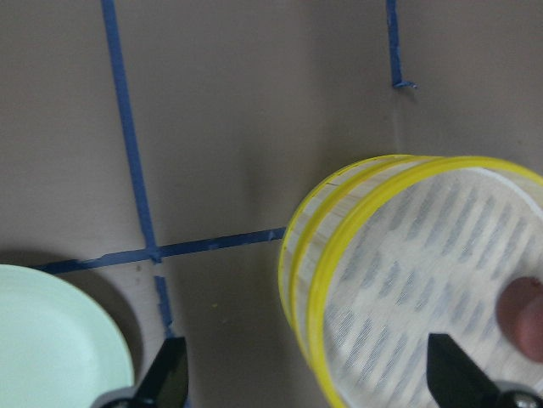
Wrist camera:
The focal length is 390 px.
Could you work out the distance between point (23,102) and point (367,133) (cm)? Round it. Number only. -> 30
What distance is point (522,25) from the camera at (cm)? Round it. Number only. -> 38
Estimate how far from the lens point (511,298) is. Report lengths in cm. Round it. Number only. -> 31
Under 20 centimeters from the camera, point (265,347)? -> No
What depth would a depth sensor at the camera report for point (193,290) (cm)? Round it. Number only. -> 36
